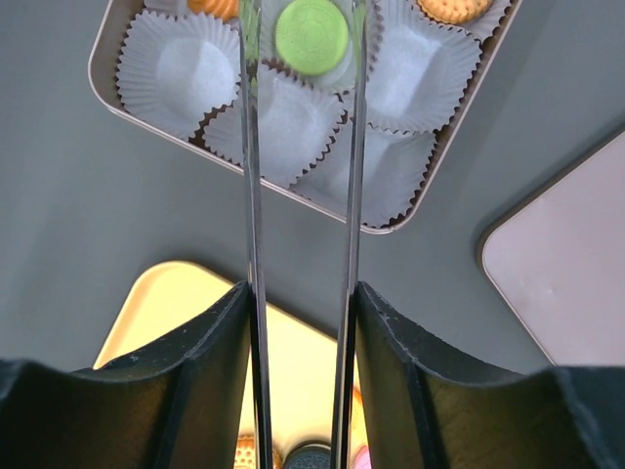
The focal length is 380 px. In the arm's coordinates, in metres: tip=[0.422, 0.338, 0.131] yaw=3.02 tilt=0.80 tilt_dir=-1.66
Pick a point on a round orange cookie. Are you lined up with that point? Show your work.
Round orange cookie: pixel (456, 15)
Spot straight below the gripper: (310, 255)
Error right in the image ≈ 0.084 m
Error up in the image ≈ 0.142 m
Image right, in the arm's axes = (cos(yaw), sin(yaw)) = (cos(3.02), sin(3.02)) = (-0.993, 0.121)
Image up, in the arm's axes = (-sin(yaw), cos(yaw)) = (-0.121, -0.993)
Move = error right · image right + error up · image up = 0.084 · (-0.993, 0.121) + 0.142 · (-0.121, -0.993) = (-0.101, -0.131) m
Target = tip + move = (0.422, 0.338) + (-0.101, -0.131) = (0.321, 0.207) m
Distance to move = √((-0.101)² + (-0.131)²) = 0.165 m
Lined up (within 0.02 m)? 0.165 ≥ 0.02, so no
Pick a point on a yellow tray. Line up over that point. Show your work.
Yellow tray: pixel (172, 292)
Spot straight below the gripper: (310, 255)
Error right in the image ≈ -0.094 m
Error up in the image ≈ -0.027 m
Image right, in the arm's axes = (cos(yaw), sin(yaw)) = (cos(3.02), sin(3.02)) = (-0.993, 0.121)
Image up, in the arm's axes = (-sin(yaw), cos(yaw)) = (-0.121, -0.993)
Move = error right · image right + error up · image up = -0.094 · (-0.993, 0.121) + (-0.027) · (-0.121, -0.993) = (0.097, 0.015) m
Target = tip + move = (0.422, 0.338) + (0.097, 0.015) = (0.519, 0.353) m
Distance to move = √(0.097² + 0.015²) = 0.098 m
Lined up before the move (within 0.02 m)? 0.098 ≥ 0.02, so no
